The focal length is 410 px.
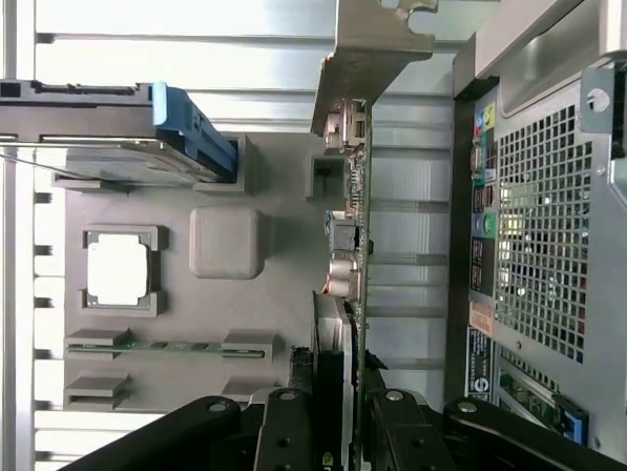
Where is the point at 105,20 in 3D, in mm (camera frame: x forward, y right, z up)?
(312, -158, 163)

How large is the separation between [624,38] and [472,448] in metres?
0.152

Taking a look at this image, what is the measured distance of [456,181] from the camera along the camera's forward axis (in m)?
0.293

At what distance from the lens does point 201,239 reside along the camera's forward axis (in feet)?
0.544

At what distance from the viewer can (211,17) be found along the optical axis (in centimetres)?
31.0

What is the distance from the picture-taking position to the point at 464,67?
27.4 cm

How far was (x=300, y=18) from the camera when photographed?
12.18 inches

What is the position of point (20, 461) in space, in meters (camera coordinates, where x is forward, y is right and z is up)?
(0.318, -0.228, -0.175)

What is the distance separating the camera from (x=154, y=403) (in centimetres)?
30.7

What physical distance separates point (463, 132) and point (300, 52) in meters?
0.134

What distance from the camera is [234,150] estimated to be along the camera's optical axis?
0.873ft

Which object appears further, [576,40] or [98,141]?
[576,40]

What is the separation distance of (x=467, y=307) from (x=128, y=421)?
27.0 centimetres

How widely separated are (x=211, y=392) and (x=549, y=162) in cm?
26.7

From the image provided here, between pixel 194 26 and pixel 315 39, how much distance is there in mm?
92

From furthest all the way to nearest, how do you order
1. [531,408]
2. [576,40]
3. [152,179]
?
[152,179] → [531,408] → [576,40]

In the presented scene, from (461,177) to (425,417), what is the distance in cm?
22.3

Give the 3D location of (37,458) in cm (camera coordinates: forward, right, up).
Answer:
(31.9, -21.6, -17.5)

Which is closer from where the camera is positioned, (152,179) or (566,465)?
(566,465)

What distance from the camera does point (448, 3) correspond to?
307 millimetres

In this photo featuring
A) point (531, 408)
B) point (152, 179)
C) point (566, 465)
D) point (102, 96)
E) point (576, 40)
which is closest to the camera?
point (566, 465)

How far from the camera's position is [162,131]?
15.8 cm

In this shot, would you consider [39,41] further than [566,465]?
Yes
